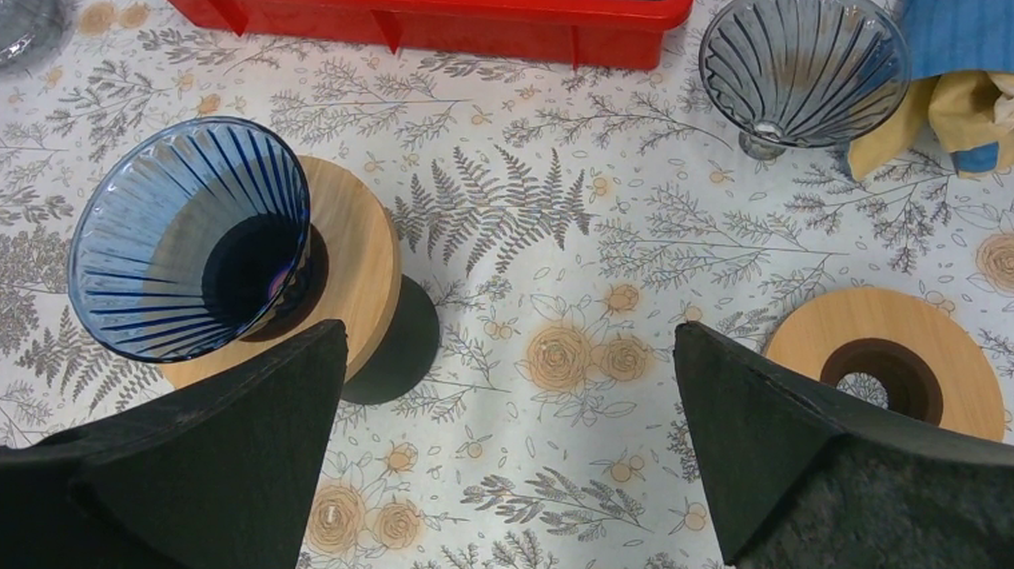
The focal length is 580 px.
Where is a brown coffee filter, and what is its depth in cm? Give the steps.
Location: (874, 331)
Opposite edges: (885, 390), (921, 300)
Apparent size = sqrt((921 - 885)^2 + (390 - 300)^2) = 97 px
True size ≈ 5.4 cm
Distance from the camera = focal length * true size / apparent size = 580 * 5.4 / 97 = 32.3 cm
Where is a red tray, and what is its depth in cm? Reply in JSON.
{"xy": [583, 30], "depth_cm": 38.6}
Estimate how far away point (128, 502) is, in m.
0.066
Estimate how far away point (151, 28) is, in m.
0.519
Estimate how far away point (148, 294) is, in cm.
22.8
